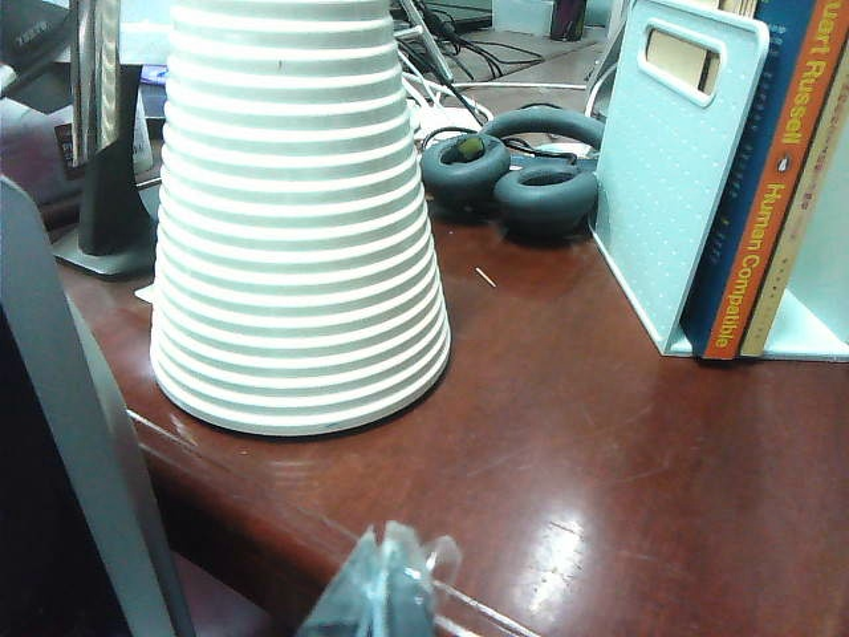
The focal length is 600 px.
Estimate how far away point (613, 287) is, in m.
0.446
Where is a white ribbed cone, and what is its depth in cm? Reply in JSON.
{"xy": [299, 214], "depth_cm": 26.4}
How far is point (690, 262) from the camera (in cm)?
34.8
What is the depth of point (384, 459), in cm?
28.7
